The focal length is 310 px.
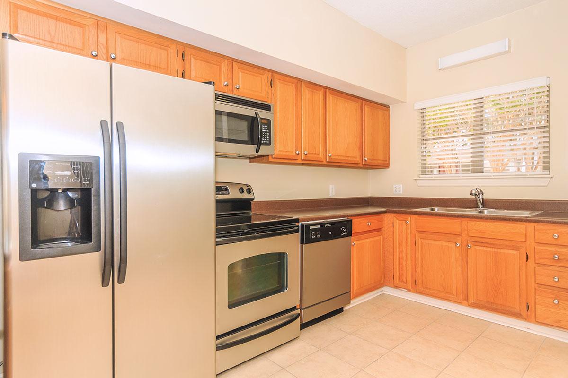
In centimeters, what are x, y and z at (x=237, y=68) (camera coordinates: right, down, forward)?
(-36, -93, 240)

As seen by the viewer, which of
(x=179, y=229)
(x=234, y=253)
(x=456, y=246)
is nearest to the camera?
(x=179, y=229)

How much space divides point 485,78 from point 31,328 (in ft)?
13.0

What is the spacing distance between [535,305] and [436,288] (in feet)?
2.44

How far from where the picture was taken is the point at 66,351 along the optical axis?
129cm

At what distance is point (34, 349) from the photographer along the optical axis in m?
1.23

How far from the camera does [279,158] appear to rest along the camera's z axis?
2709mm

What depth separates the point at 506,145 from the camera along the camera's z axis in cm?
306

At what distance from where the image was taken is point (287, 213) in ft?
9.73

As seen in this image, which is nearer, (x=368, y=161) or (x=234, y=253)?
(x=234, y=253)

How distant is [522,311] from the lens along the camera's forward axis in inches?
97.0

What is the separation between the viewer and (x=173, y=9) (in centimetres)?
184

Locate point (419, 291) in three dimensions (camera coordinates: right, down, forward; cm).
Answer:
(134, 102, 310)

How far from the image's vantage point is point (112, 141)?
140cm

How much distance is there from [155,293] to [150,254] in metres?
0.20

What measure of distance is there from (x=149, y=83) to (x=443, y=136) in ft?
10.3

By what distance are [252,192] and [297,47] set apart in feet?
4.03

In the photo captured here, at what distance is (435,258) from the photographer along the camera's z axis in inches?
117

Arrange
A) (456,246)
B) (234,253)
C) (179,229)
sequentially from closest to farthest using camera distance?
(179,229)
(234,253)
(456,246)

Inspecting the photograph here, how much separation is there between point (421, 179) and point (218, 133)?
2.55 meters

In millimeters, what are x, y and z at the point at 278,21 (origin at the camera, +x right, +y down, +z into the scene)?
(-45, -1287, 2395)

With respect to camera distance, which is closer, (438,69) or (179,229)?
(179,229)

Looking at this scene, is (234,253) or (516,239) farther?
(516,239)
